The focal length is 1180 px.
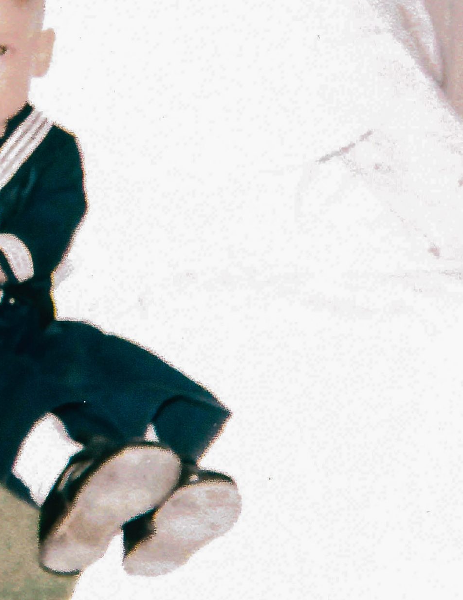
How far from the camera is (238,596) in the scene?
1.35 metres

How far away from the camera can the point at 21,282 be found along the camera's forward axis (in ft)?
4.67

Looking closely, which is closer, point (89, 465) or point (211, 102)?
point (89, 465)

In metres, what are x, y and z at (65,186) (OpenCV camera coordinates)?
(-0.21, -0.14, 1.48)

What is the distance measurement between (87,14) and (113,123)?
16 centimetres

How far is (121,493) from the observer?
45.7 inches

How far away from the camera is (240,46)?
1.56 metres

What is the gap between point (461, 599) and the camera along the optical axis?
1.29m

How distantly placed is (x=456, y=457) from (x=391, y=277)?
25 centimetres

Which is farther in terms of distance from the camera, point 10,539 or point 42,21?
point 42,21

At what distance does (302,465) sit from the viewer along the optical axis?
4.46ft

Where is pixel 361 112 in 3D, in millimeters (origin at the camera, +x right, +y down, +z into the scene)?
(173, -249, 1560)

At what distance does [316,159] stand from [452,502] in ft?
1.63

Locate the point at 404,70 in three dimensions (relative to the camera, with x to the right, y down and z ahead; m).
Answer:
(0.23, -0.30, 1.55)

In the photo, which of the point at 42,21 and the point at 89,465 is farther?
the point at 42,21

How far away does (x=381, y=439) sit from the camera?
1.33 m

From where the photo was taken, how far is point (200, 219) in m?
1.54

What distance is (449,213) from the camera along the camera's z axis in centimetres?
151

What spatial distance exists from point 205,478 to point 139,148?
0.54 m

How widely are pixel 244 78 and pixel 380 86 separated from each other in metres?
0.18

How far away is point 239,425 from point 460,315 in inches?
11.1
